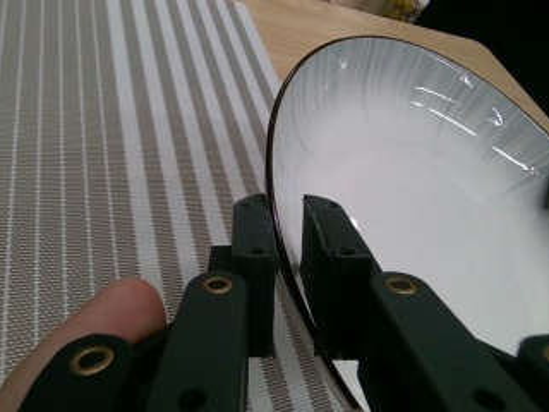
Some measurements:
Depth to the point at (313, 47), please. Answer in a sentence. The estimated depth of the point at (313, 47) from the camera is 0.422 m.
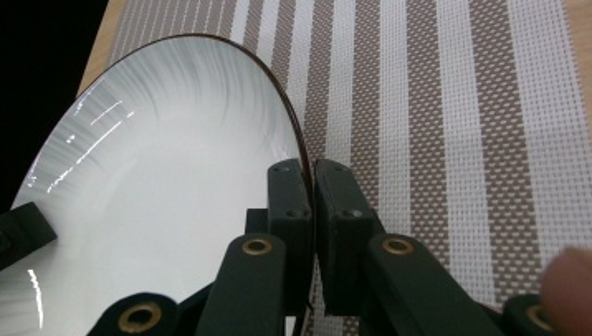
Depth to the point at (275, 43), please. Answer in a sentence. The estimated depth of the point at (275, 43) from the camera is 0.187 m.
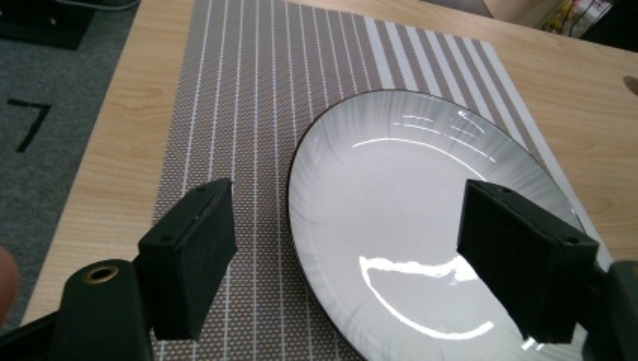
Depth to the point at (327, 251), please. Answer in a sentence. The estimated depth of the point at (327, 251) from the camera is 0.176 m.
